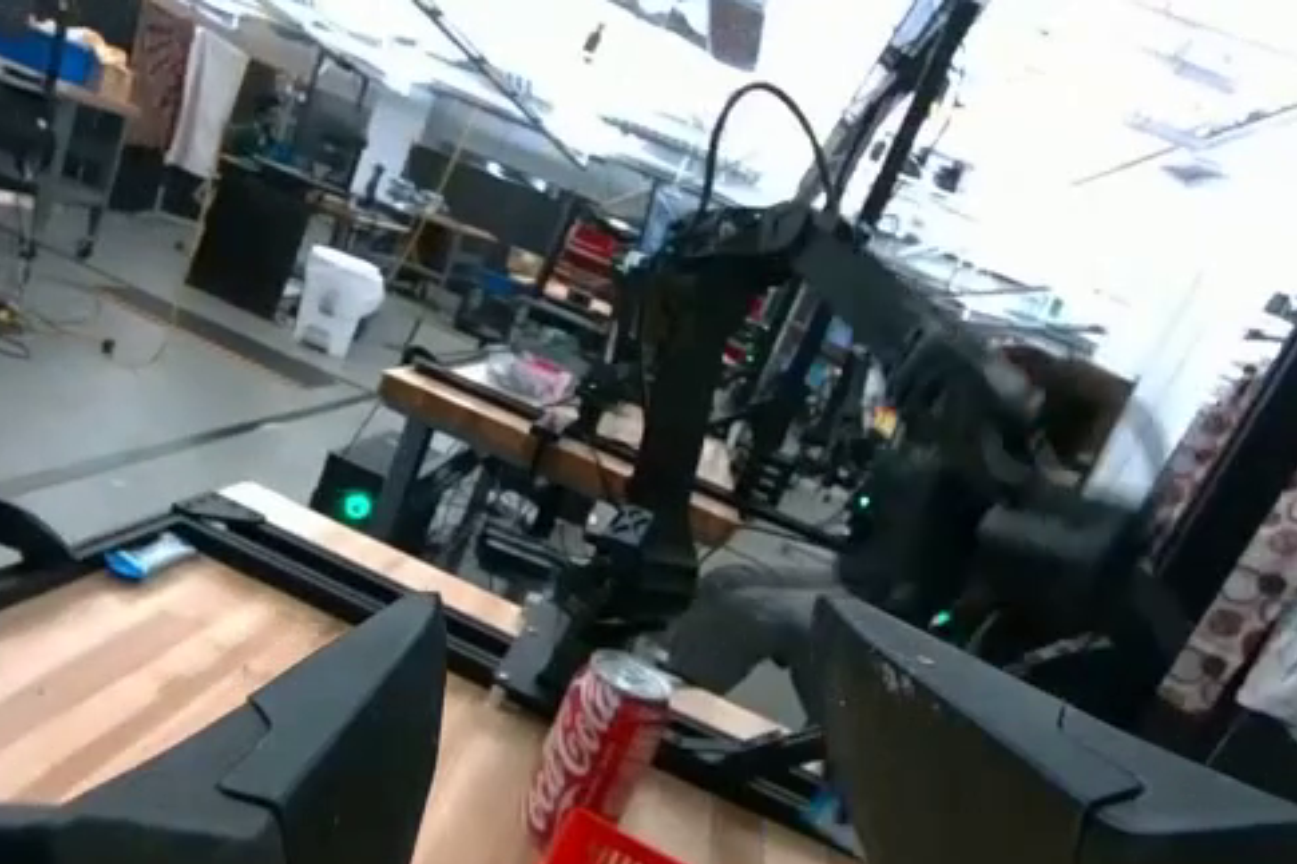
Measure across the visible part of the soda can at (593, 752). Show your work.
Actual span ≈ 6.4 cm
Edges: (548, 732), (644, 774)
Span in the image = √((644 - 548)² + (774 - 732)²) = 105 px
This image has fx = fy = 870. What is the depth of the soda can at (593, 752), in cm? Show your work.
Depth = focal length · actual span / span in the image = 870 · 6.4 / 105 = 53.0 cm
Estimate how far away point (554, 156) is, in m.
5.281
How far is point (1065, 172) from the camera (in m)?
4.461
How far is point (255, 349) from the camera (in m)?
5.173
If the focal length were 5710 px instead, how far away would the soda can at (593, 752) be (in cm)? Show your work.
Depth = focal length · actual span / span in the image = 5710 · 6.4 / 105 = 348.0 cm
